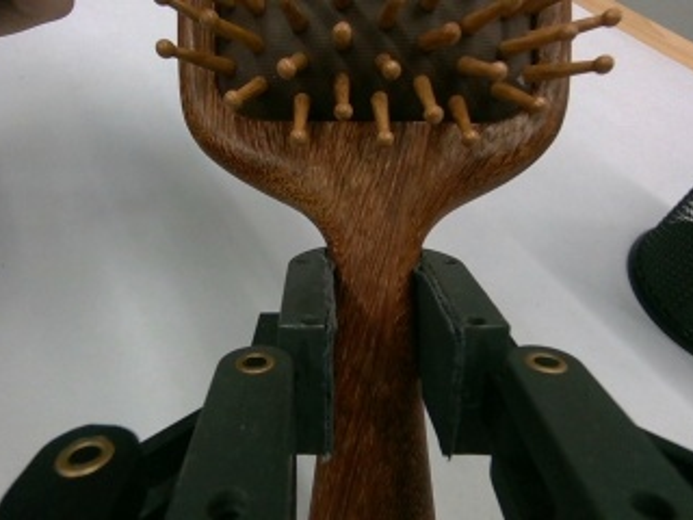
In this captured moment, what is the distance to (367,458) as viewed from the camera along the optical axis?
0.270 feet

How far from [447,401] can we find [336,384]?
21 millimetres

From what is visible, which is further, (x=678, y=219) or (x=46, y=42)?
(x=46, y=42)

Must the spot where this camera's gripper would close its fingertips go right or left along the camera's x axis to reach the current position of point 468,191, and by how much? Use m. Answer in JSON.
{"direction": "right", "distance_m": 0.019}

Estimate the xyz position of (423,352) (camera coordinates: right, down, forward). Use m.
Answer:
(0.014, 0.017, 0.085)

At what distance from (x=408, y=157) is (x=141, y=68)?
248mm

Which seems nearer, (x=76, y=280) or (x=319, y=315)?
(x=319, y=315)

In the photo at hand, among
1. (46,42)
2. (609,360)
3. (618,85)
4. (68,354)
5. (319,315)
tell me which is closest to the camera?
(319,315)

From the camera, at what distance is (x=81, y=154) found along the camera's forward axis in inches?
8.88

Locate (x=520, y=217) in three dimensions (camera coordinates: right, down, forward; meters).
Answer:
(0.086, -0.021, 0.235)

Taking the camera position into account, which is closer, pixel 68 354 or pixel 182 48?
pixel 182 48

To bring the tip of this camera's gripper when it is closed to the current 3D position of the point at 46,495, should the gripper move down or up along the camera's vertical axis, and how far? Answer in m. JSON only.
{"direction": "down", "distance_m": 0.018}

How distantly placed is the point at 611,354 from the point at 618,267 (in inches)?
1.92

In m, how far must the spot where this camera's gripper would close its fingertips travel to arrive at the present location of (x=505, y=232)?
0.136

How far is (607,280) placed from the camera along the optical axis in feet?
0.708

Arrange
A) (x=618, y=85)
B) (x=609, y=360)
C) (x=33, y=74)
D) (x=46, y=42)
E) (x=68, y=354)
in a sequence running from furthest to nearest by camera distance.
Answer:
(x=618, y=85) → (x=46, y=42) → (x=33, y=74) → (x=609, y=360) → (x=68, y=354)

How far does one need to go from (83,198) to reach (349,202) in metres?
0.172

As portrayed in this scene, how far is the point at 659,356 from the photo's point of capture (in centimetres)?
19.5

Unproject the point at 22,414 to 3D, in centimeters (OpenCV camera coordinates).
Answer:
(-10.7, 5.1, 15.0)

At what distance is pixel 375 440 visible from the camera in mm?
83

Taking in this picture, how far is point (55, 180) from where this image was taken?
0.700ft

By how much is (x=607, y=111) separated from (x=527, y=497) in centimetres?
30.6

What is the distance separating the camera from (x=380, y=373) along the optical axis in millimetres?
85

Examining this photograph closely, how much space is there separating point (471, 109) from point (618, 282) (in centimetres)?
16.6

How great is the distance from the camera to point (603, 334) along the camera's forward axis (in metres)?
0.198

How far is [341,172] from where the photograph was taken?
0.088 meters

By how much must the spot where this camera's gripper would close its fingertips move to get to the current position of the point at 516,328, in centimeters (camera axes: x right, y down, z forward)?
(6.5, 2.2, 8.2)
